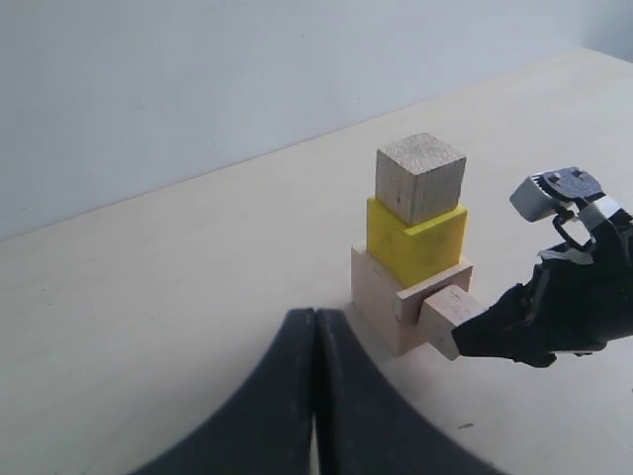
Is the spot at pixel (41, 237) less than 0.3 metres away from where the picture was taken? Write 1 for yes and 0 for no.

0

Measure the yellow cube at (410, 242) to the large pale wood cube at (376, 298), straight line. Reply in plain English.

That's roughly 0.082 metres.

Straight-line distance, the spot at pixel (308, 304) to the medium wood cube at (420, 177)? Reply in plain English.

0.197 metres

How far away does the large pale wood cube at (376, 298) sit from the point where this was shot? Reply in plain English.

0.416 metres or so.

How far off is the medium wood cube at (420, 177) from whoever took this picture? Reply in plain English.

0.331 metres.

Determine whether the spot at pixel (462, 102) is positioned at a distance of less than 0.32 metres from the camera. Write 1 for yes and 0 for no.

0

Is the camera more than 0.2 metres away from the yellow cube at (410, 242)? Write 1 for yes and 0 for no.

1

